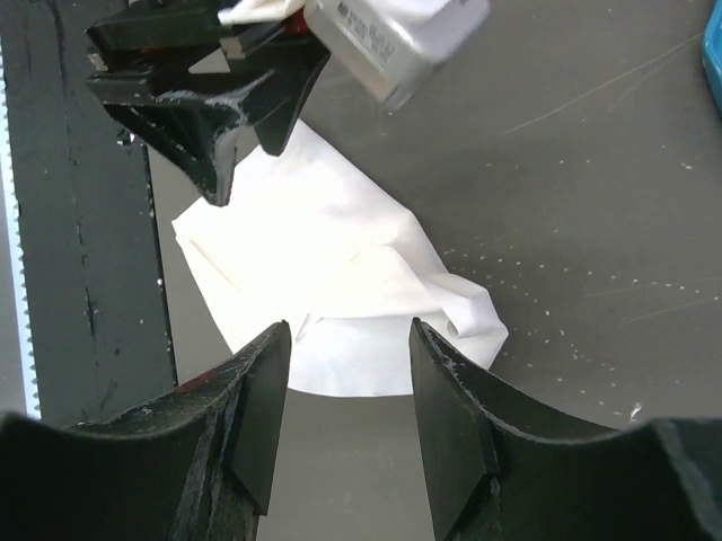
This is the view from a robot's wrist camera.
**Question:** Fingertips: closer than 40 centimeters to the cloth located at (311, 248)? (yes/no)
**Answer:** Yes

